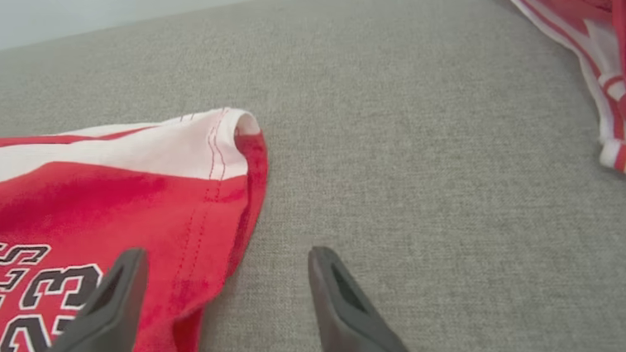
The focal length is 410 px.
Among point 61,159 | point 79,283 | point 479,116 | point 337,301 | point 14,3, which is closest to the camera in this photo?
point 337,301

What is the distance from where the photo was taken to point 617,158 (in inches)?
6.06

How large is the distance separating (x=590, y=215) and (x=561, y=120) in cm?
4.8

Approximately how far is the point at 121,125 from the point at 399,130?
12.9cm

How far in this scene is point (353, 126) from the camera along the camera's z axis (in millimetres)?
187

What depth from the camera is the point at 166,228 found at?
0.133 meters

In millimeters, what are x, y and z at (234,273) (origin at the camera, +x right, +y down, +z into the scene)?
(-27, 34, 139)

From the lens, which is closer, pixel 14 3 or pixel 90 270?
pixel 90 270

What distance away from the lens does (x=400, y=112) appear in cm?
19.2

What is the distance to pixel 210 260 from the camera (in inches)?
4.95

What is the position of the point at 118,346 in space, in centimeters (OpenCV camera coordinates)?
(-3.9, 3.4, 7.4)

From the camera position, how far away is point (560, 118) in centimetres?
18.1

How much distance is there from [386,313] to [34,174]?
0.133 m

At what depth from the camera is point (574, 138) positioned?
0.565ft

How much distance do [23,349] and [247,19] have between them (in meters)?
0.244

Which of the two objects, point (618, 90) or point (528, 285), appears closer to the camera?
point (528, 285)

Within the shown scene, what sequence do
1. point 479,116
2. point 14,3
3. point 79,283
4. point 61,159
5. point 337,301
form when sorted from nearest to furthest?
1. point 337,301
2. point 79,283
3. point 61,159
4. point 479,116
5. point 14,3

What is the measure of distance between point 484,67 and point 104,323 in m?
0.198

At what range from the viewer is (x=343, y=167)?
17.1cm

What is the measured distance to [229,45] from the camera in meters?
0.260

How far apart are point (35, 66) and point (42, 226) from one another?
0.202 meters

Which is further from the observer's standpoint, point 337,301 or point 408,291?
point 408,291

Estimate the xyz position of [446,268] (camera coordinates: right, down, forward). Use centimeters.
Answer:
(4.2, 3.0, 13.6)
